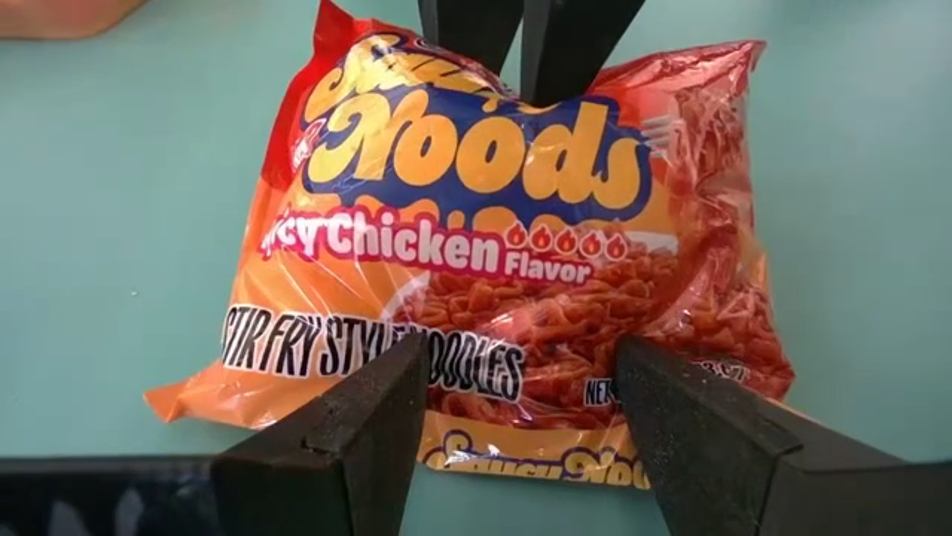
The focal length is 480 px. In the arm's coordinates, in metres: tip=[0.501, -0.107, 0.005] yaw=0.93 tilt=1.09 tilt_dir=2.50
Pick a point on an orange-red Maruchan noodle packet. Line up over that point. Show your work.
Orange-red Maruchan noodle packet: at (506, 255)
Going straight down, the gripper lands at: (524, 356)
Offset right in the image ≈ -0.006 m
Offset up in the image ≈ 0.011 m
Image right, in the arm's axes = (cos(yaw), sin(yaw)) = (cos(0.93), sin(0.93)) = (0.598, 0.802)
Image up, in the arm's axes = (-sin(yaw), cos(yaw)) = (-0.802, 0.598)
Move = offset right * image right + offset up * image up = -0.006 * (0.598, 0.802) + 0.011 * (-0.802, 0.598) = (-0.012, 0.002) m
Goal = tip + move = (0.501, -0.107) + (-0.012, 0.002) = (0.489, -0.105) m
Distance to move = sqrt((-0.012)^2 + 0.002^2) = 0.012 m
Lined up already (within 0.02 m)? 0.012 < 0.02, so yes
